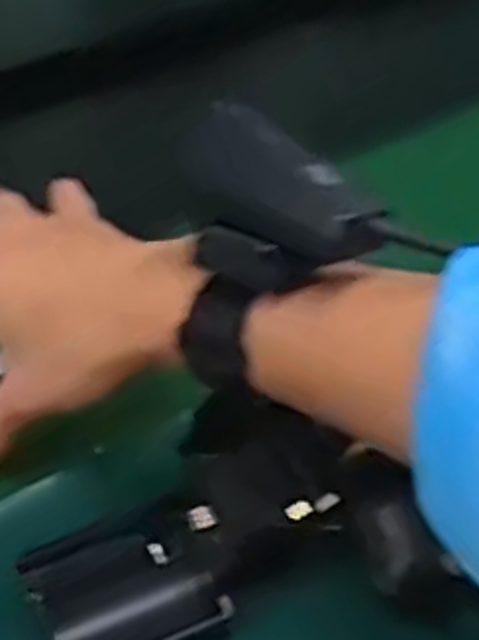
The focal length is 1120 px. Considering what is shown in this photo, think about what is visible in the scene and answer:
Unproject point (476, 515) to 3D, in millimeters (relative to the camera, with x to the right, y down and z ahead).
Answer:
(65, 54, 304)

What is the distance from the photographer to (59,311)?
411 millimetres

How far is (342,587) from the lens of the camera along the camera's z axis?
0.414 m

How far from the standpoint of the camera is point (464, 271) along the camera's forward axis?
30.8 cm

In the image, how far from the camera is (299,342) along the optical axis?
359 millimetres

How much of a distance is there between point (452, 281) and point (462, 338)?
1.8 centimetres

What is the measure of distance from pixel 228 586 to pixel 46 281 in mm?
129

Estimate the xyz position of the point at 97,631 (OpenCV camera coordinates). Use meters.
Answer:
(-0.049, 0.108, 0.393)

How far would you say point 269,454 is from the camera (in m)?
0.452

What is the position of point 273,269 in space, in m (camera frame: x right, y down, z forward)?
(0.011, -0.016, 0.356)

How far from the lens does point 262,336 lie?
363 millimetres

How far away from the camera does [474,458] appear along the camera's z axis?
0.985 feet

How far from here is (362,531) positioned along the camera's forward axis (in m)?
0.425

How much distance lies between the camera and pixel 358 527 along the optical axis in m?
0.425
